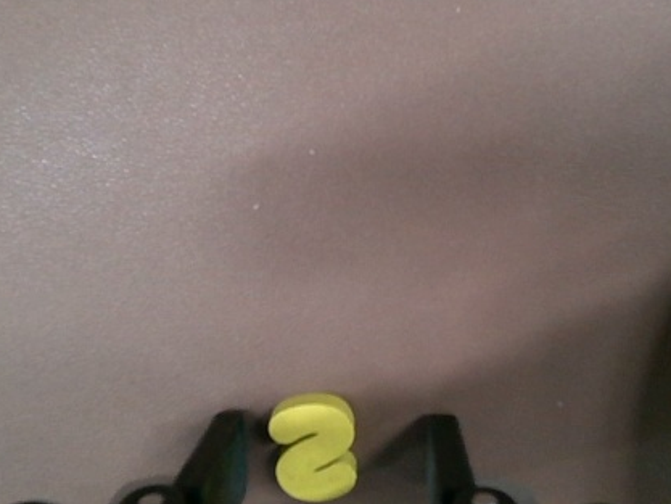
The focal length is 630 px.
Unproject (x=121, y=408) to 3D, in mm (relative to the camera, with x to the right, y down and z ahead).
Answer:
(-53, 39, 160)

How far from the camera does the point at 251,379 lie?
157 millimetres

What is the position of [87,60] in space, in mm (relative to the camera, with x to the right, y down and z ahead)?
(-58, -45, 147)

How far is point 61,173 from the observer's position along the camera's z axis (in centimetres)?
15.2

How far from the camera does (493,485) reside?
0.515 ft

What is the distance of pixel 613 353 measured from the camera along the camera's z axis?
5.87 inches

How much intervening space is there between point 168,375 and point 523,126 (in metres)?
0.10

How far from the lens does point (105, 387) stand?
0.524ft

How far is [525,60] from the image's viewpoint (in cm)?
14.0

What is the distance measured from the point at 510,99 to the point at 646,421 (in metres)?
0.09

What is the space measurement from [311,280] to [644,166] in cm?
8.4

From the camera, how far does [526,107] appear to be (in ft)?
0.47

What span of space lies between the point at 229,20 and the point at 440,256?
0.243ft

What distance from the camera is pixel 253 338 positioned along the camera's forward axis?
0.510ft

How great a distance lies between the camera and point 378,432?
0.16 metres

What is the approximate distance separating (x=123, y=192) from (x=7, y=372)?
0.05 m

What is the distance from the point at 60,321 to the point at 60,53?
6.4cm

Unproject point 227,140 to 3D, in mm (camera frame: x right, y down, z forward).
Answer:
(-25, -26, 148)
